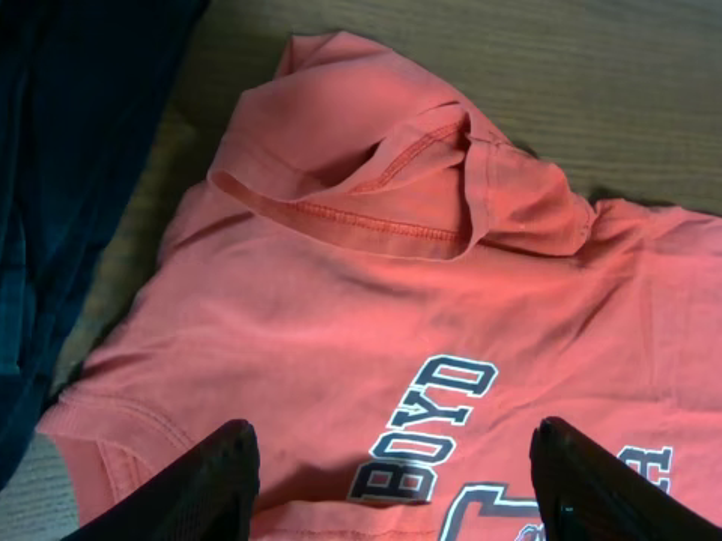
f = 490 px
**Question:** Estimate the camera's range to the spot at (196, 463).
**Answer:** About 0.074 m

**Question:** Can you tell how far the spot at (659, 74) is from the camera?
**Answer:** About 0.331 m

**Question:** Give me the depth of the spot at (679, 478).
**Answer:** About 0.318 m

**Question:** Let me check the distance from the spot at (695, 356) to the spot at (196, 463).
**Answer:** About 0.364 m

